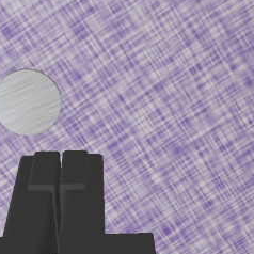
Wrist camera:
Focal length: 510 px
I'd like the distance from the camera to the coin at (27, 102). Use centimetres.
About 19.2cm

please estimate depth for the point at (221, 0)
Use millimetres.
About 194mm

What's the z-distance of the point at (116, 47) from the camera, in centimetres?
About 19.3cm

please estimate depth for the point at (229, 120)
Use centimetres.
About 20.6cm

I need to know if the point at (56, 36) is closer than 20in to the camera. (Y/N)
Y

